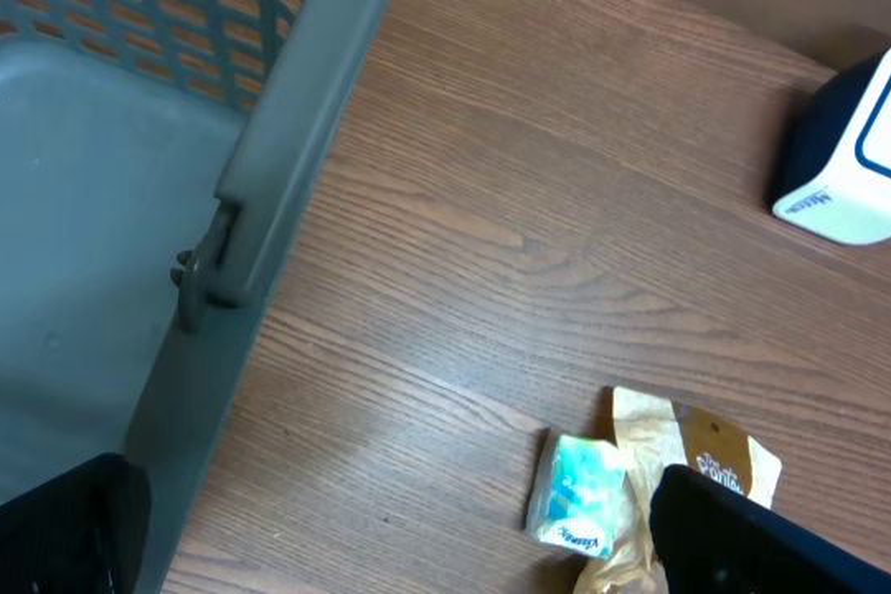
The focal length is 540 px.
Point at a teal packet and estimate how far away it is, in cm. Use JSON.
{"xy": [578, 487], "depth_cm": 35.2}
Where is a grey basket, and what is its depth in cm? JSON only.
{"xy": [68, 114], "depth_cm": 34.8}
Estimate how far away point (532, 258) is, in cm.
40.4
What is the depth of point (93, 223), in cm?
34.2
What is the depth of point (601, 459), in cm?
35.7
